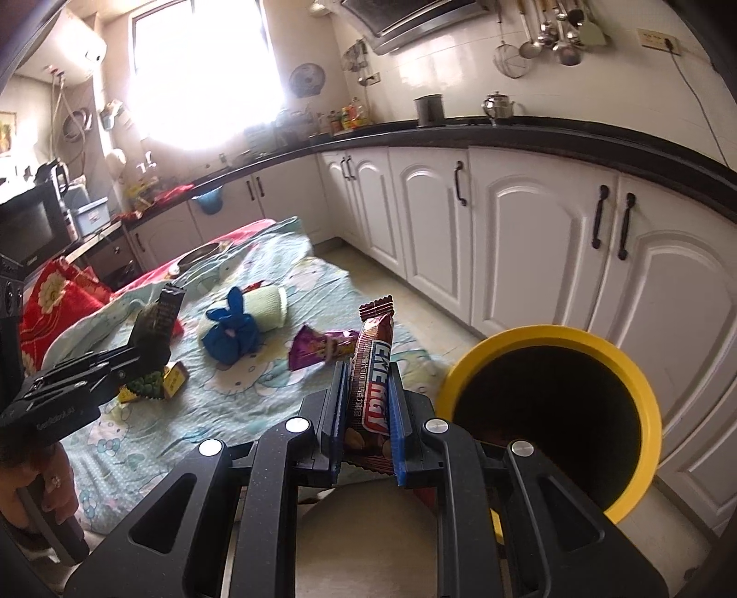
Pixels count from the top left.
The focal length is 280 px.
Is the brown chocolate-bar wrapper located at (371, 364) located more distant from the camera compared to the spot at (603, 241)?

no

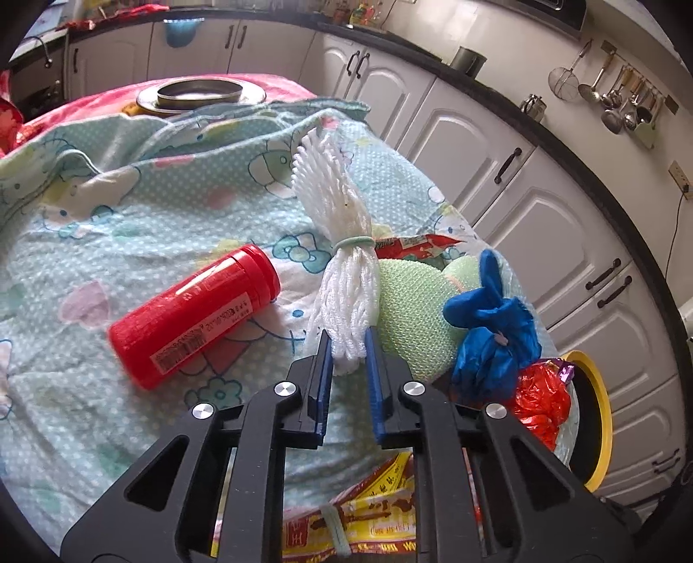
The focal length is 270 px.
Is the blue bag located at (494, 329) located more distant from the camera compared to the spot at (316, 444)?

yes

